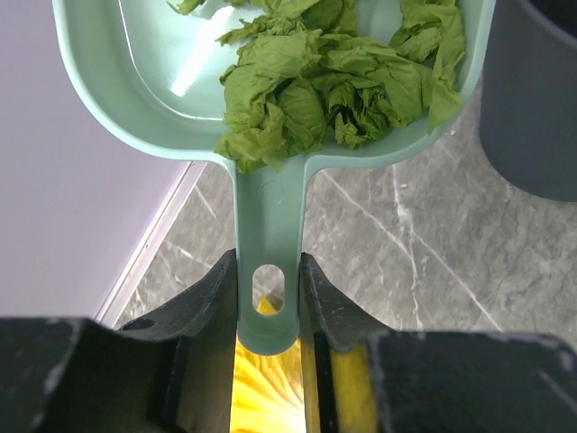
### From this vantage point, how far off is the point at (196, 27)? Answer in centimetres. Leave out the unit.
13.2

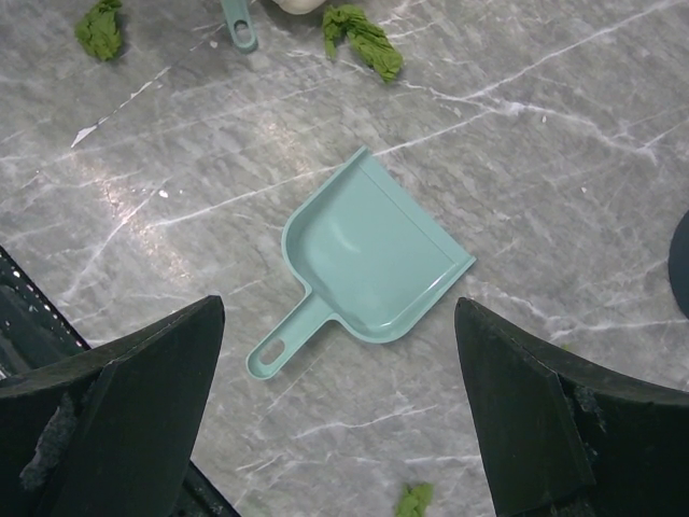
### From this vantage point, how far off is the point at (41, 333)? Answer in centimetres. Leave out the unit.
36.0

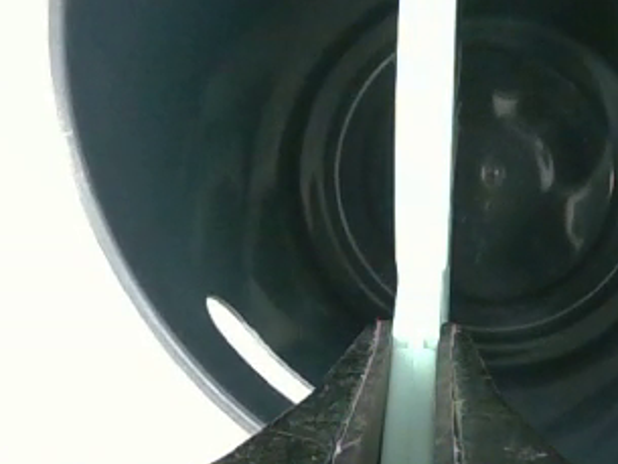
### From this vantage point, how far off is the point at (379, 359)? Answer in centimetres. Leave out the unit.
12.1

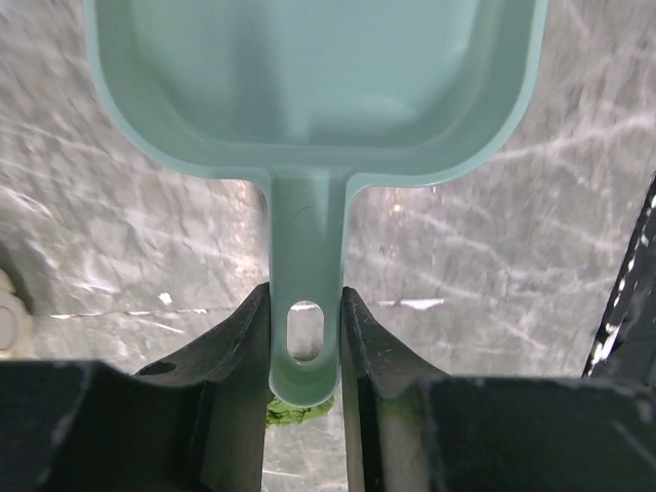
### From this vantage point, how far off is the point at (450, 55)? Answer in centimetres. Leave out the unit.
13.9

